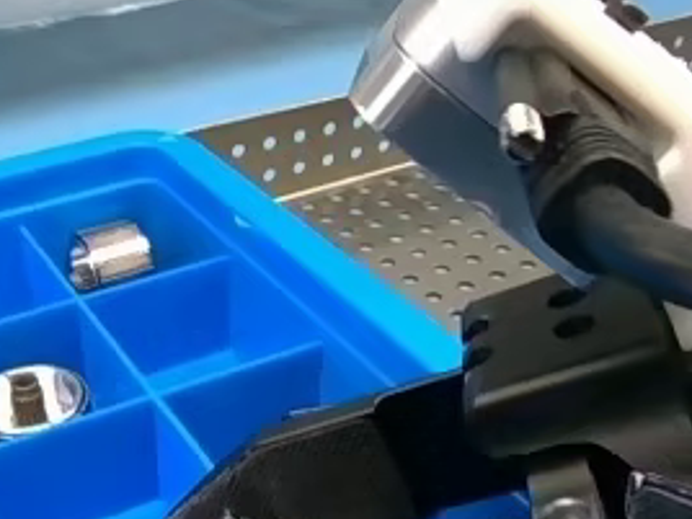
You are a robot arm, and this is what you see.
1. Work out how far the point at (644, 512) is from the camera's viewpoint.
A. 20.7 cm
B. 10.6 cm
B. 10.6 cm
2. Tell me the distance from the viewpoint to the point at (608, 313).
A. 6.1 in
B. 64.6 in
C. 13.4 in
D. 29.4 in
A. 6.1 in
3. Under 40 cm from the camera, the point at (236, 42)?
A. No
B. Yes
A. No
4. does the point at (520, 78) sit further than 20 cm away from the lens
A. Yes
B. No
B. No
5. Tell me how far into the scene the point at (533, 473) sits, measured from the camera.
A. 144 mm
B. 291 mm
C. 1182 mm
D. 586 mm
A. 144 mm
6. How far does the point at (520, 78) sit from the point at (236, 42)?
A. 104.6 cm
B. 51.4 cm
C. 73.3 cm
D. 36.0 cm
B. 51.4 cm
